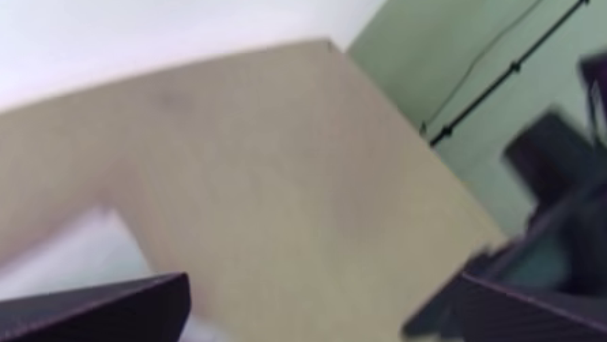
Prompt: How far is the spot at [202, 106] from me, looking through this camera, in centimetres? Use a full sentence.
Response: Along the camera's viewing axis, the spot at [202, 106] is 43.7 cm out.

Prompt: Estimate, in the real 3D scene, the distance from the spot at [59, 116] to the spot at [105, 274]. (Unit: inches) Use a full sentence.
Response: The distance from the spot at [59, 116] to the spot at [105, 274] is 5.5 in.

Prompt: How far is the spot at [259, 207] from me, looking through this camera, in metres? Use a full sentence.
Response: In camera coordinates, the spot at [259, 207] has a depth of 0.402 m.

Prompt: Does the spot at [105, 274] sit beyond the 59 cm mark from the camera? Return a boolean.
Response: False

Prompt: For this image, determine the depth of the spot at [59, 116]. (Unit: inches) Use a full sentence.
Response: From the lens, the spot at [59, 116] is about 13.4 in away.

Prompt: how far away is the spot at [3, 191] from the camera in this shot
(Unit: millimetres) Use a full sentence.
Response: The z-distance from the camera to the spot at [3, 191] is 280 mm.

